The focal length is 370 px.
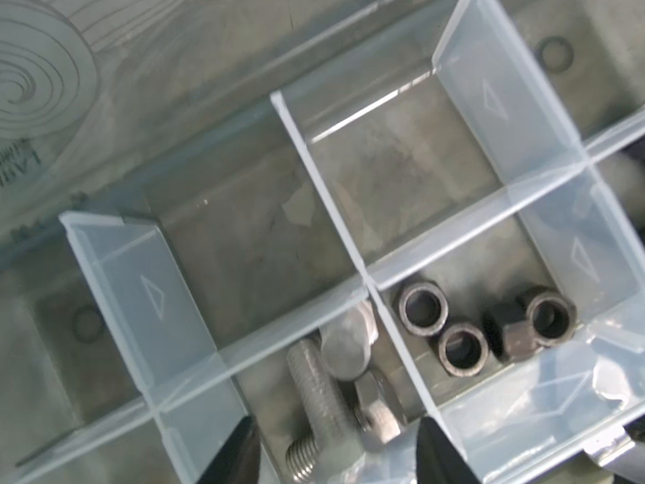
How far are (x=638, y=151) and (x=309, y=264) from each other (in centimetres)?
14.5

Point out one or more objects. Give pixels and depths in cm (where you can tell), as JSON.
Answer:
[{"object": "containers", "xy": [387, 156], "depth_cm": 16.1}, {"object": "round black nuts", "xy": [462, 335], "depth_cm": 15.8}, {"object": "thin clear divider", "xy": [413, 367]}, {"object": "silver screws", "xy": [318, 407], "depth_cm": 16.4}]

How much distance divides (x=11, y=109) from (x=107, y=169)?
2.10 inches

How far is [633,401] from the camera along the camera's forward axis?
0.390ft

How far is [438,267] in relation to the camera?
161 mm

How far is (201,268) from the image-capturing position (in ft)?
0.549

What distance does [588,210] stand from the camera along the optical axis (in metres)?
0.111

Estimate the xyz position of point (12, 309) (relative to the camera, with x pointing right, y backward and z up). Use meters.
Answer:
(-0.134, -0.167, -0.027)

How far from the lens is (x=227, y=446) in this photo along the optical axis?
0.085 m

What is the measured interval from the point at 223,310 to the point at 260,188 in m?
0.053

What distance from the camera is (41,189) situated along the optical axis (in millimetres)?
173

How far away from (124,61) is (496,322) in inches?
7.79

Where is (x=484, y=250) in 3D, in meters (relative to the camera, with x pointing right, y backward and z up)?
(0.071, -0.160, -0.003)

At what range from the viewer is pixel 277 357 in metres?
0.167

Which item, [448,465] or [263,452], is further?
[263,452]

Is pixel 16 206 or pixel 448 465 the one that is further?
pixel 16 206

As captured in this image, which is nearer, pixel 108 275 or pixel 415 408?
pixel 108 275

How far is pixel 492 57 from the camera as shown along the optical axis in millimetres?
116
